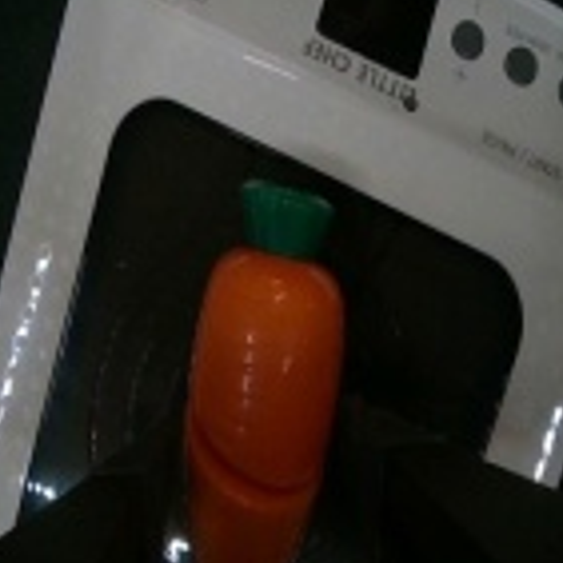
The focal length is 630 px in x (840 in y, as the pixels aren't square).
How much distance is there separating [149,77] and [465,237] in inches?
3.93

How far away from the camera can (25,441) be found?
0.19m

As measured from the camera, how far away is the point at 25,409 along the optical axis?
0.19 meters

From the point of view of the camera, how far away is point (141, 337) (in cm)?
19.1

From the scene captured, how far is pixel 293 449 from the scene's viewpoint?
0.15 meters

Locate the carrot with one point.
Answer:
(253, 385)

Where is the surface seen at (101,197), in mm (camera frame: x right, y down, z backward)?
(-55, -19, -191)

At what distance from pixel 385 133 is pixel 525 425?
7.4 cm

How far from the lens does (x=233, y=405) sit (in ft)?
0.48

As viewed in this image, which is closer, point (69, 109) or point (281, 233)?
point (281, 233)

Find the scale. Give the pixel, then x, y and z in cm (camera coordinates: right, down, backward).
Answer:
(113, 105), at (-5.1, -4.0, -19.0)

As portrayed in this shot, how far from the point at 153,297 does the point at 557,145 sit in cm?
12.2

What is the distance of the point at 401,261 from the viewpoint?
0.610ft

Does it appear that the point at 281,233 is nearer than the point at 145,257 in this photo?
Yes

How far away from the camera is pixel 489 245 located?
18.5 centimetres

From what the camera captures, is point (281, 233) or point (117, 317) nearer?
point (281, 233)

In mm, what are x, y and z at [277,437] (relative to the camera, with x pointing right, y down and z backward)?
(-1, 28, -146)

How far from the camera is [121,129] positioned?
0.19 meters

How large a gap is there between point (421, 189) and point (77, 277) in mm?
105
